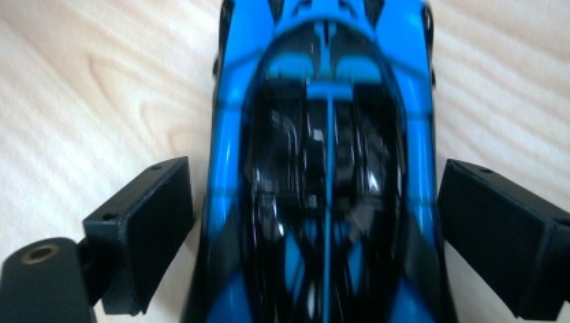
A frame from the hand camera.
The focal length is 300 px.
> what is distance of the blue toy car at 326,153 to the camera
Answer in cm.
Around 7.4 cm
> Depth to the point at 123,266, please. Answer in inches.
Around 2.4 in
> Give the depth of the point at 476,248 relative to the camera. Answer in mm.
Around 76 mm
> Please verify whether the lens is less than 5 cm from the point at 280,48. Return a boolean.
False
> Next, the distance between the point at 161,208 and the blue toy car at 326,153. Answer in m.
Around 0.042 m
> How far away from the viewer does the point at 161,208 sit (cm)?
Around 7.2 cm
